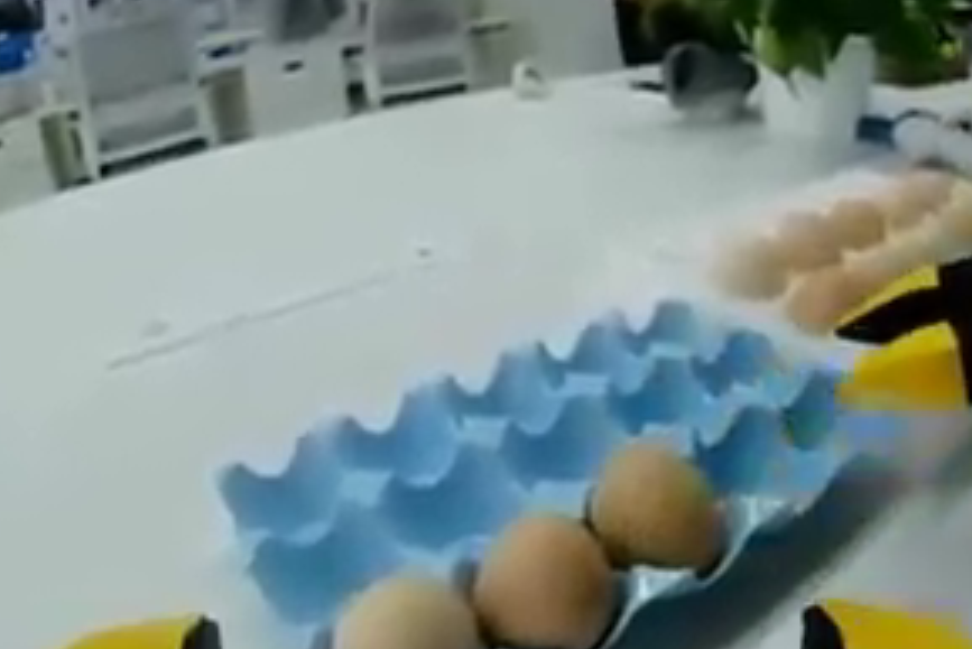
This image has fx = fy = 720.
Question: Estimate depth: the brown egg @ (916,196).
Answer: Roughly 42.6 cm from the viewpoint.

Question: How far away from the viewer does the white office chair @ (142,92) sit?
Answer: About 218.6 cm from the camera.

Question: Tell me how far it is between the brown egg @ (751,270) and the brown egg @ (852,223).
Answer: Just about 10.3 cm.

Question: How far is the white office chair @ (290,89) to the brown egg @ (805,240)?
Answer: Best guess: 245.3 cm.

